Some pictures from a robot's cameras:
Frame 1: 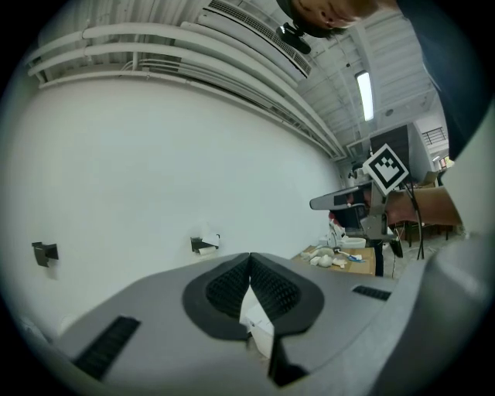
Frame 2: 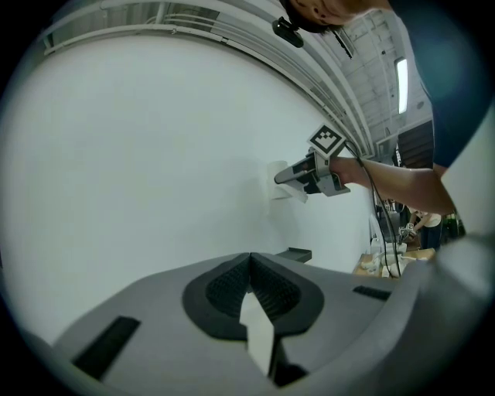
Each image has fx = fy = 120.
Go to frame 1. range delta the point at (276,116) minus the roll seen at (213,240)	70.5 centimeters.
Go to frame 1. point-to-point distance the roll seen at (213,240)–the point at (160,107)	105.4 centimeters.
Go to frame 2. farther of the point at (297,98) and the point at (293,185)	The point at (297,98).
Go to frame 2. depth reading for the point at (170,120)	25.1 centimeters.
